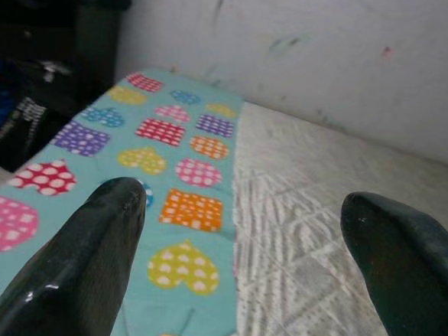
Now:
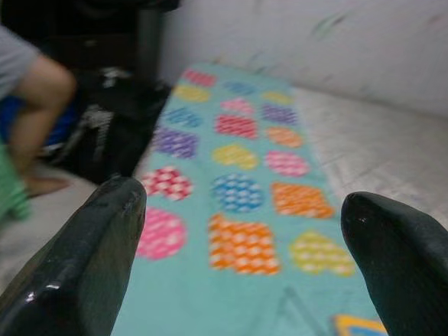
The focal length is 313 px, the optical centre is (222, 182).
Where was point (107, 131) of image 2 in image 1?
[37, 125]
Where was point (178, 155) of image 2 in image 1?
[78, 152]
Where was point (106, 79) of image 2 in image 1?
[47, 73]
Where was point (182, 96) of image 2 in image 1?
[115, 97]
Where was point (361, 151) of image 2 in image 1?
[290, 171]
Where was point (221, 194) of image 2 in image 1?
hidden
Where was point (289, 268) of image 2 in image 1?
[138, 278]
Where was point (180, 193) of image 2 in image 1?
[55, 189]
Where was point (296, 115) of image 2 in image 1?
[233, 128]
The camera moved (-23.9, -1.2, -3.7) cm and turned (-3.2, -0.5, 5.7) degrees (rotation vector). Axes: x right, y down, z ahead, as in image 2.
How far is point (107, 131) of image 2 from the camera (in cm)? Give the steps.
In image 1: (37, 125)
Lens distortion: small
Without the rotation = (37, 125) rotated by (3.2, 0.5, -5.7) degrees = (33, 126)
Parallax in x = 33 − 107 = -74 px
Pixels from centre = 33 − 222 = -189 px
Depth = (focal length × move right − pixels from centre × move ahead) / parallax = (313 × (-23.9) − (-189) × (-3.7)) / (-74) = (-7480.7 − 699.3) / (-74) = -8180 / (-74) = 110.5 cm
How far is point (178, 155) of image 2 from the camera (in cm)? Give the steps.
In image 1: (78, 152)
Lens distortion: small
Without the rotation = (78, 152) rotated by (3.2, 0.5, -5.7) degrees = (77, 149)
Parallax in x = 77 − 178 = -101 px
Pixels from centre = 77 − 222 = -145 px
Depth = (focal length × move right − pixels from centre × move ahead) / parallax = (313 × (-23.9) − (-145) × (-3.7)) / (-101) = (-7480.7 − 536.5) / (-101) = -8017.2 / (-101) = 79.4 cm
